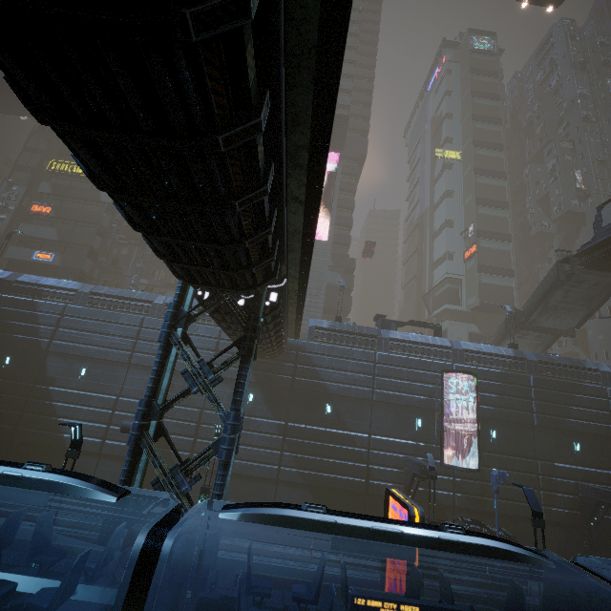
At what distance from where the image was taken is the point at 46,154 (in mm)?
40969

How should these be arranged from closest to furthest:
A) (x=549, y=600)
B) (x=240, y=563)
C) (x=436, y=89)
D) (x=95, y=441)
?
(x=549, y=600), (x=240, y=563), (x=95, y=441), (x=436, y=89)

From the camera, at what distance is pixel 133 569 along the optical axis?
4770mm

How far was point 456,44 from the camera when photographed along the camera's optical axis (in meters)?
64.8

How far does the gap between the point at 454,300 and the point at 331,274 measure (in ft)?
68.4

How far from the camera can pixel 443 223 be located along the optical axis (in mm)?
52219

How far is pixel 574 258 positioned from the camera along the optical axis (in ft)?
77.5

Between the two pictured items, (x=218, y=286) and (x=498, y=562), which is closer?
(x=218, y=286)

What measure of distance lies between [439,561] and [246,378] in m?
17.3

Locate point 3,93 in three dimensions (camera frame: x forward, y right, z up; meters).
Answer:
(37.62, -37.21, 26.16)

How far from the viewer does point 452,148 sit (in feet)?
183

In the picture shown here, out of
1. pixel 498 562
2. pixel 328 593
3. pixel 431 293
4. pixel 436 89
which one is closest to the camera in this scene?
pixel 328 593

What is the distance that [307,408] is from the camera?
2212cm

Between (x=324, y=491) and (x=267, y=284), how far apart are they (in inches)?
690

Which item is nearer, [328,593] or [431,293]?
[328,593]

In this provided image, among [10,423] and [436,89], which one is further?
[436,89]

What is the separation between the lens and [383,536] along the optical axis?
225 inches

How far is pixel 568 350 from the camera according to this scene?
47.4m

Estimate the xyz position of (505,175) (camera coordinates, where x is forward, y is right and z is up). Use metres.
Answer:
(50.88, 33.31, 21.70)

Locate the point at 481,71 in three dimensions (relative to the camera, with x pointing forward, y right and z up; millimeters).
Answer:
(58406, 33675, 44809)

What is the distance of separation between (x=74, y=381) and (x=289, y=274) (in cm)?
1963

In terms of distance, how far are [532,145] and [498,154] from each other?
1577 cm

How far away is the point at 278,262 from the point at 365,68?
2412 inches
